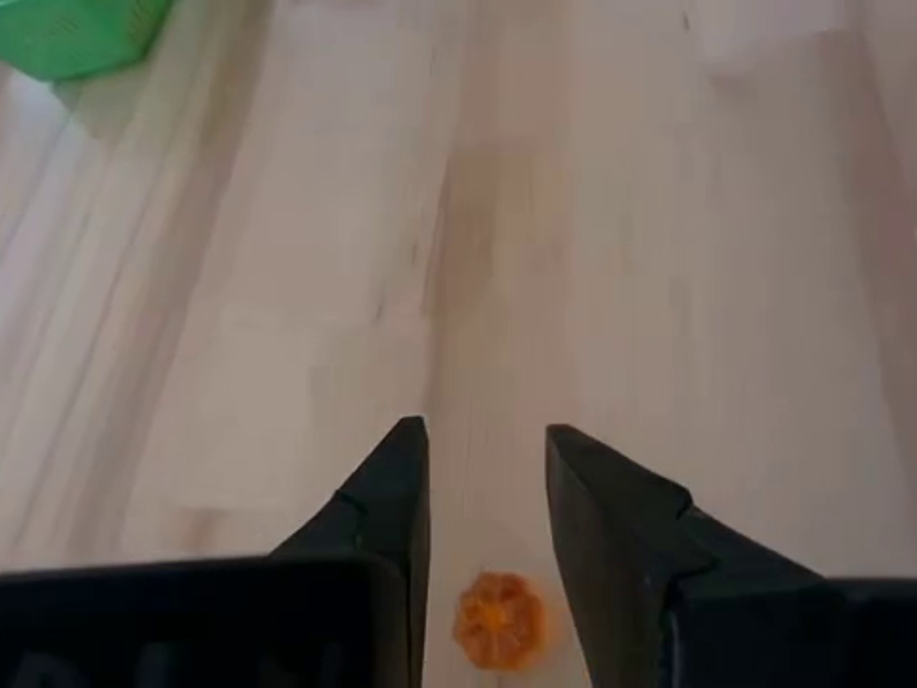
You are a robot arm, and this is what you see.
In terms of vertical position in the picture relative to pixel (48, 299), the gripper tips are further down.
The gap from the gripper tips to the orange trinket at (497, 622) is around 6.5 cm.
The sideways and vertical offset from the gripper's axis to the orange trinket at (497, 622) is 0.2 cm to the left and 6.1 cm down.
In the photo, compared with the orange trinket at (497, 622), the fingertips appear higher.
